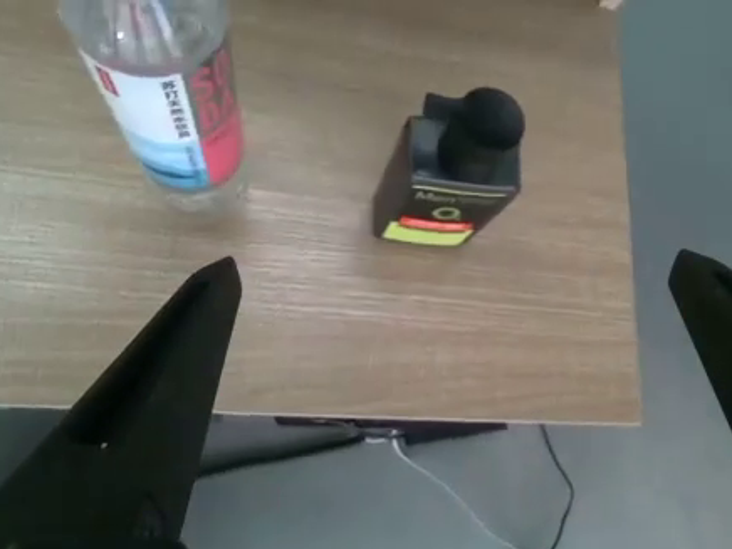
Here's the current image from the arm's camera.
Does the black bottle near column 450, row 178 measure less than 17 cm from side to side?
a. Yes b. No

a. Yes

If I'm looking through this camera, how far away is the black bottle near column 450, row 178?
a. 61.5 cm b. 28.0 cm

b. 28.0 cm

